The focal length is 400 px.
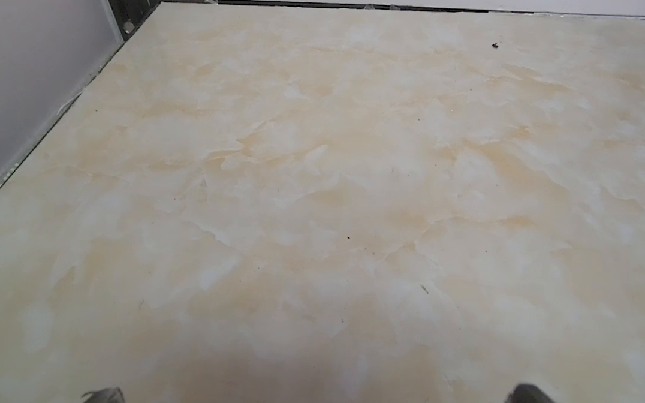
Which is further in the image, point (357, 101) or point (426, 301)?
point (357, 101)

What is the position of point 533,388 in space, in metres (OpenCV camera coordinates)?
(0.048, 0.039, 0.094)

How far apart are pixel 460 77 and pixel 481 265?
0.161m

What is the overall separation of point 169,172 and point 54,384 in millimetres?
123

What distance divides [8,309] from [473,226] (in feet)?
0.795

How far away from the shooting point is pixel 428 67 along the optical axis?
12.62 inches

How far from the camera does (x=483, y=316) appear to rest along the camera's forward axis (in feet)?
0.630

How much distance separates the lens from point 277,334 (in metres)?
0.188

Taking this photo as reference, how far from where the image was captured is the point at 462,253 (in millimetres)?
213

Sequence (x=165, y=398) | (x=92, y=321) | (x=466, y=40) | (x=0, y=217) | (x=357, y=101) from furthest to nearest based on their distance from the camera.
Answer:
(x=466, y=40) > (x=357, y=101) > (x=0, y=217) > (x=92, y=321) > (x=165, y=398)

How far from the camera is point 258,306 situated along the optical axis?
0.196 meters

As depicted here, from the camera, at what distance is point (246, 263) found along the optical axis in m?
0.212

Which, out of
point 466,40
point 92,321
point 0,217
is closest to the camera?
point 92,321

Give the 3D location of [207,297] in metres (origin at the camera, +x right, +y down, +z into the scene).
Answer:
(-0.057, 0.044, 0.199)

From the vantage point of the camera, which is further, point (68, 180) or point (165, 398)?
point (68, 180)

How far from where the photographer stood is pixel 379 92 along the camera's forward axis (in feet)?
0.992

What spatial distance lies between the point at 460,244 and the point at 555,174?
8.2 centimetres

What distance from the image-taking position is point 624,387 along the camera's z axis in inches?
6.78

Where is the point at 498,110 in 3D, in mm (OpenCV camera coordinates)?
(124, -61, 286)

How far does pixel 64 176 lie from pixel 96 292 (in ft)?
0.306

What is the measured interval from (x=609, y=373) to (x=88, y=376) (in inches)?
8.79

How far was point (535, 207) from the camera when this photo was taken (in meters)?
0.231

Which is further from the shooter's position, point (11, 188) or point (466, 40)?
point (466, 40)
